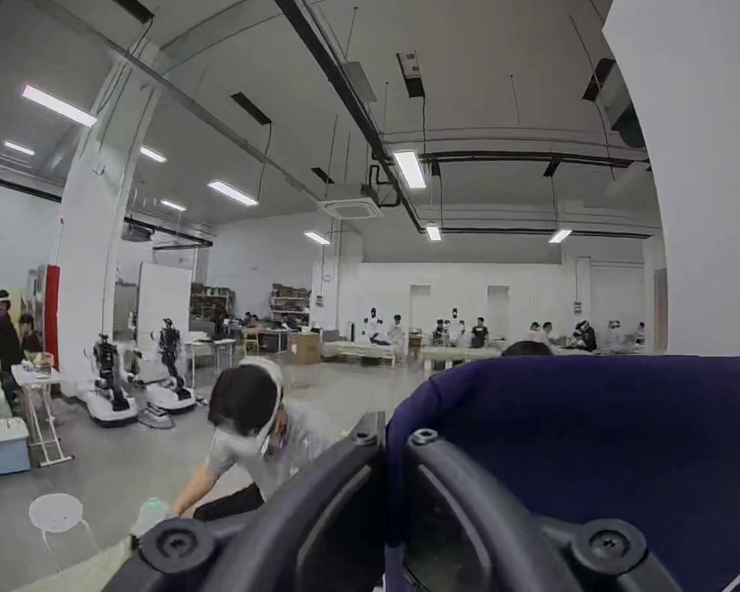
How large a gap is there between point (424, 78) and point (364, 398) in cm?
563.3

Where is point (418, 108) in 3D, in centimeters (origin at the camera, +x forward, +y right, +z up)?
(524.5, 89.0, 368.9)

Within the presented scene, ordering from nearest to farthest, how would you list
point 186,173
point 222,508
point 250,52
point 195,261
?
point 222,508, point 250,52, point 186,173, point 195,261

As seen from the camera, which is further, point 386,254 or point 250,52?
point 386,254

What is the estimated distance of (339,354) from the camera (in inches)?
325.73

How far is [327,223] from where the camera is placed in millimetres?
9612

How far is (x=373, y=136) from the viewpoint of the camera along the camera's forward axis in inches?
143.33

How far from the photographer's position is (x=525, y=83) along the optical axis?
4006 millimetres

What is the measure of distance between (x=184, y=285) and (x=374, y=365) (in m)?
5.042

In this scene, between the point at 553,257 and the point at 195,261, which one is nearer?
the point at 553,257

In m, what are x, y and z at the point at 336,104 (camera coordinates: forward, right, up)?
(5.215, -0.707, 3.727)

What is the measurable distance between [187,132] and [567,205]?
10.652 meters

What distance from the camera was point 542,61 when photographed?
3369mm

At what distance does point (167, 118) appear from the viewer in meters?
4.927

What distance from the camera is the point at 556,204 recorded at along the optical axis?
806.9 cm

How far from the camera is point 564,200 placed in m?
7.971

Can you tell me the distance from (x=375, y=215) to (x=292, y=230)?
4766 mm

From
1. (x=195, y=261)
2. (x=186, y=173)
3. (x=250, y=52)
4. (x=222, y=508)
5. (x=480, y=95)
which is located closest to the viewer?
(x=222, y=508)

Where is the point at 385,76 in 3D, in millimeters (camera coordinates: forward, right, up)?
(4401, 195, 3799)

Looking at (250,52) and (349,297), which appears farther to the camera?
(349,297)

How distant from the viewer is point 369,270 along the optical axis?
9108 millimetres

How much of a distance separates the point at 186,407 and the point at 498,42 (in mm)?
6755

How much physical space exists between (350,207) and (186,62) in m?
4.146
